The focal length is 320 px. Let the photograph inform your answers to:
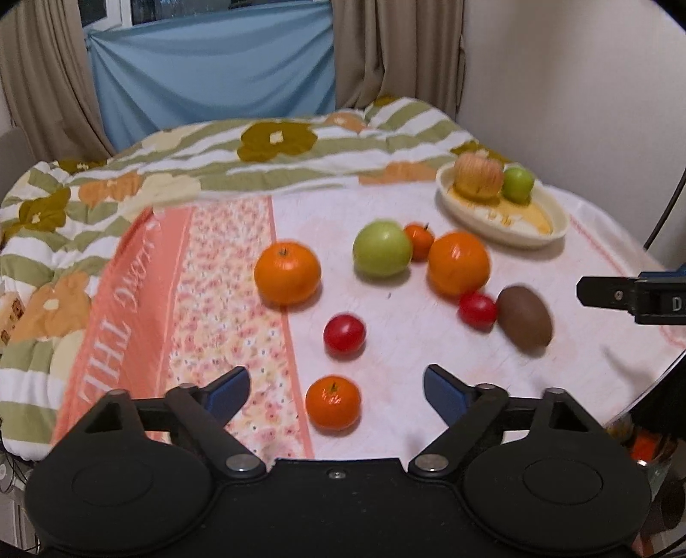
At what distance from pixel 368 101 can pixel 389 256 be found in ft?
4.083

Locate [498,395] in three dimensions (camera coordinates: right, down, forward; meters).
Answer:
(0.054, 0.032, 0.094)

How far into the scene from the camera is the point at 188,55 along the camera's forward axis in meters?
1.013

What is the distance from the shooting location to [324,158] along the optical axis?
2.817ft

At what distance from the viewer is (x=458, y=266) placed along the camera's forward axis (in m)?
0.263

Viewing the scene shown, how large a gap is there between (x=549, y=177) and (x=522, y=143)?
0.191m

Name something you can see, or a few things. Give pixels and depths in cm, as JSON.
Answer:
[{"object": "small orange", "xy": [333, 402], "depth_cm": 19.5}]

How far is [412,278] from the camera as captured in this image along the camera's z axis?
306 mm

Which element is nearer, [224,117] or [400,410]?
[400,410]

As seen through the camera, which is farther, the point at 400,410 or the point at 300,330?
the point at 300,330

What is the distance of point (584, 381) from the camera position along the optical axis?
0.219 meters

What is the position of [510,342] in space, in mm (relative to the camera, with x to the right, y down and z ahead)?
(154, 39, 253)

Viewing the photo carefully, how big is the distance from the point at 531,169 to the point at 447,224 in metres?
1.042

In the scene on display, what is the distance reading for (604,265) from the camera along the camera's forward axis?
333 millimetres

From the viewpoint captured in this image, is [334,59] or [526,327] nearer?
[526,327]

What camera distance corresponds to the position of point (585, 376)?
0.732 feet

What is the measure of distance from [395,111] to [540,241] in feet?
3.428

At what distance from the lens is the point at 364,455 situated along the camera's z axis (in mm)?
193
